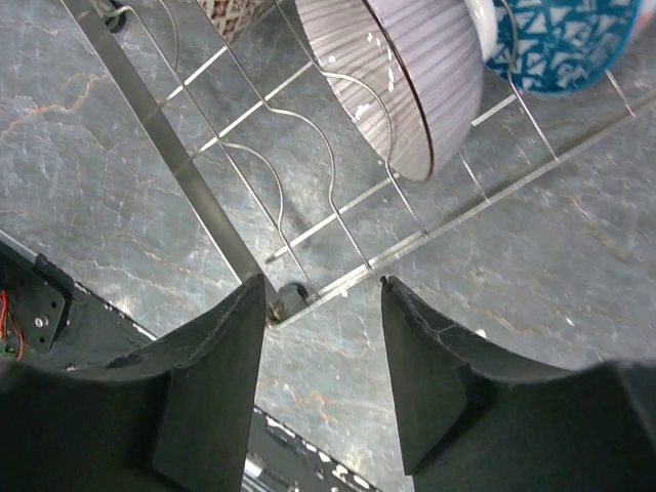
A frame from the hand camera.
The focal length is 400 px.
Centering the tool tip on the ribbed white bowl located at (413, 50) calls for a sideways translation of 3.2 cm to the right.
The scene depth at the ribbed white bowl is 14.1 cm.
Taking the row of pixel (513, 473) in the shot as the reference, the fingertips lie above it.
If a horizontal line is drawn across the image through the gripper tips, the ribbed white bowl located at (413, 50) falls above it.
